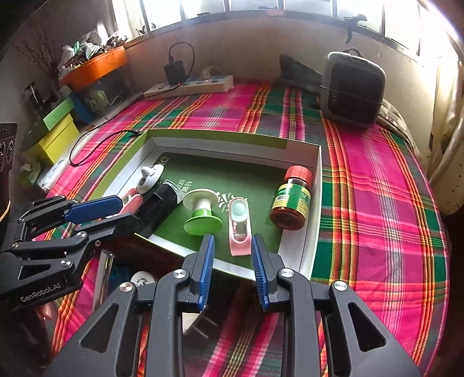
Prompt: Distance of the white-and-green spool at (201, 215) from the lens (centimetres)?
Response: I'd estimate 15.0 cm.

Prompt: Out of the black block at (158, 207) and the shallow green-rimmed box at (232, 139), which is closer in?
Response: It's the black block.

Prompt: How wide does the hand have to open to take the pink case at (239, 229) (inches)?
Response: About 0.7 in, judging by the image.

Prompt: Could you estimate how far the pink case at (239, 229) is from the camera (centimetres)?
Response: Around 14.3 cm.

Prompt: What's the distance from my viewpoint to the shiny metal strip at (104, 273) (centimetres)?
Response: The camera is 12.7 cm from the shiny metal strip at (104, 273).

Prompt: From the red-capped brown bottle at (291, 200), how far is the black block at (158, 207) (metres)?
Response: Best guess: 0.124 m.

